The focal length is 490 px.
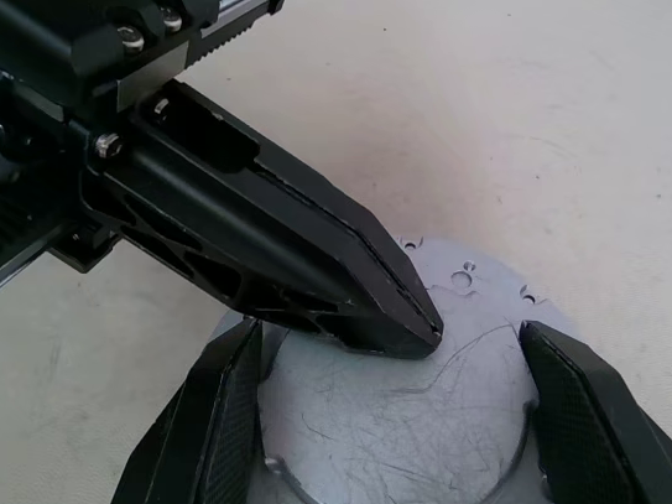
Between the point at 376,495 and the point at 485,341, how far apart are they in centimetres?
3.8

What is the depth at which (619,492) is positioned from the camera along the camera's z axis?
6.4cm

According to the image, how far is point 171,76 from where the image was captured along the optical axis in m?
0.085

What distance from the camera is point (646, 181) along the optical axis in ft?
0.538

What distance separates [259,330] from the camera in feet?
0.328

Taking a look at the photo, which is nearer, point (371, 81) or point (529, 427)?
point (529, 427)

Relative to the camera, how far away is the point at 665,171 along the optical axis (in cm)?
16.6

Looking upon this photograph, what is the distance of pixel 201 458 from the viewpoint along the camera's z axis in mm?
65

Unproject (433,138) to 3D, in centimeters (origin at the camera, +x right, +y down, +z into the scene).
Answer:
(3.6, -4.2, 18.0)

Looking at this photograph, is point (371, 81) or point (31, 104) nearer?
point (31, 104)

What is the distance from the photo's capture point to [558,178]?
0.547 ft

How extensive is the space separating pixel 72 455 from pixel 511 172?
0.519ft

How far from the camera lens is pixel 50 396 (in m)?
0.128

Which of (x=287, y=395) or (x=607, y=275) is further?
(x=607, y=275)

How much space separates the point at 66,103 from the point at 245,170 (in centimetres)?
2.9

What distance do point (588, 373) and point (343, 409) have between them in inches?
1.72

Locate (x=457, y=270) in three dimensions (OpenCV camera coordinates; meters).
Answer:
(0.027, 0.004, 0.109)

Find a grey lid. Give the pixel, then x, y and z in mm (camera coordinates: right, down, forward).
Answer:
[394, 438], at (11, 35, 89)
